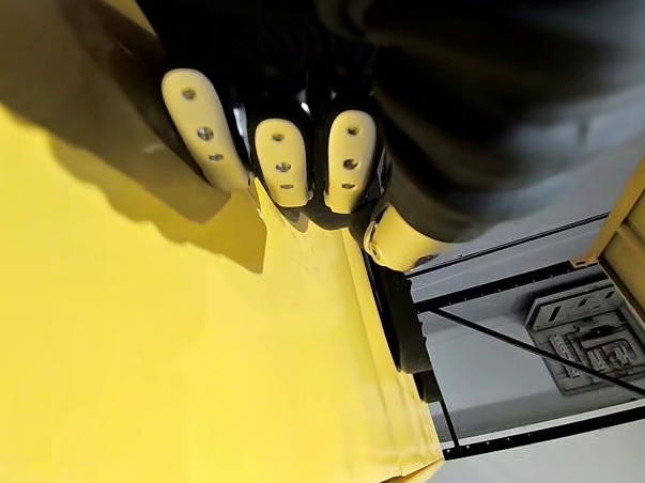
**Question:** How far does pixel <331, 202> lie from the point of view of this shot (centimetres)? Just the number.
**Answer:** 11.2

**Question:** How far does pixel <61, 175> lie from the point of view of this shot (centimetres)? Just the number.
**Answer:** 6.9

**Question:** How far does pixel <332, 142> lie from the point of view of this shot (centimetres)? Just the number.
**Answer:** 9.6

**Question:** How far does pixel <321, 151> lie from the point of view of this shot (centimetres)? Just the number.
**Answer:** 10.0

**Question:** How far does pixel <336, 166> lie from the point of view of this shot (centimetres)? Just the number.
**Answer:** 10.1

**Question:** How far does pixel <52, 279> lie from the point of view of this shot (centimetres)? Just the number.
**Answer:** 4.4

